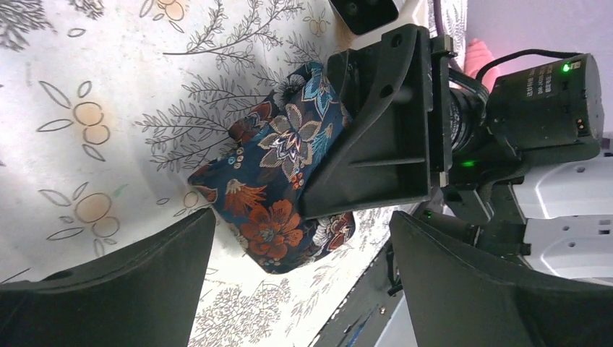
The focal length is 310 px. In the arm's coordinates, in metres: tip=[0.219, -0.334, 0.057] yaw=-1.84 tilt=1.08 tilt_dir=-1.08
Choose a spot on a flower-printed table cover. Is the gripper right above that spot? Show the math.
Flower-printed table cover: pixel (133, 76)
Spot straight below the gripper: (303, 216)
Gap right in the picture ≈ -0.049 m
Gap up in the picture ≈ 0.063 m
Picture right, in the arm's axes = (cos(yaw), sin(yaw)) = (cos(-1.84), sin(-1.84)) = (-0.266, -0.964)
Picture up, in the arm's axes = (-sin(yaw), cos(yaw)) = (0.964, -0.266)
Move = gap right * picture right + gap up * picture up = -0.049 * (-0.266, -0.964) + 0.063 * (0.964, -0.266) = (0.074, 0.030) m
Goal = tip + move = (0.219, -0.334) + (0.074, 0.030) = (0.293, -0.304) m
Distance to move = sqrt(0.074^2 + 0.030^2) = 0.080 m
Lined up (within 0.02 m)? 0.080 >= 0.02, so no
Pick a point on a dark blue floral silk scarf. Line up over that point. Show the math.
Dark blue floral silk scarf: pixel (251, 182)
Spot straight below the gripper: (303, 216)
Gap right in the picture ≈ -0.022 m
Gap up in the picture ≈ 0.020 m
Picture right, in the arm's axes = (cos(yaw), sin(yaw)) = (cos(-1.84), sin(-1.84)) = (-0.266, -0.964)
Picture up, in the arm's axes = (-sin(yaw), cos(yaw)) = (0.964, -0.266)
Move = gap right * picture right + gap up * picture up = -0.022 * (-0.266, -0.964) + 0.020 * (0.964, -0.266) = (0.025, 0.016) m
Goal = tip + move = (0.219, -0.334) + (0.025, 0.016) = (0.244, -0.318) m
Distance to move = sqrt(0.025^2 + 0.016^2) = 0.030 m
Lined up before the move (within 0.02 m)? 0.030 >= 0.02, so no
